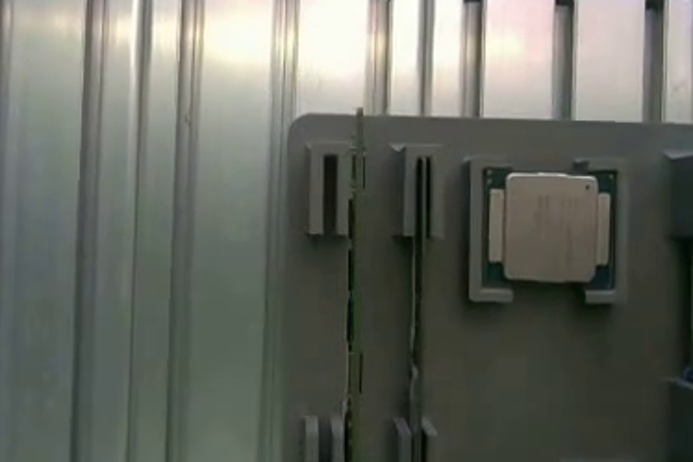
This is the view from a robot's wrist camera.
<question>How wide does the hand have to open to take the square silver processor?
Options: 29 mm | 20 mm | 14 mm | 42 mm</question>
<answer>42 mm</answer>
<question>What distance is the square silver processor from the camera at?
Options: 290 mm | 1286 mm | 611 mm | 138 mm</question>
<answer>290 mm</answer>
